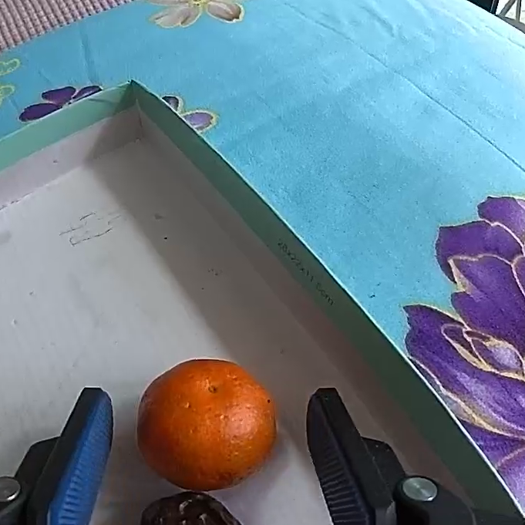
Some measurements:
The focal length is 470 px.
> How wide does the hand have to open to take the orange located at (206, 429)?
3.5 centimeters
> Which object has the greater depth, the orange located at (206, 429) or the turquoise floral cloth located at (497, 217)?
the turquoise floral cloth
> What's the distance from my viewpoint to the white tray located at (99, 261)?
Close to 17.3 centimeters.
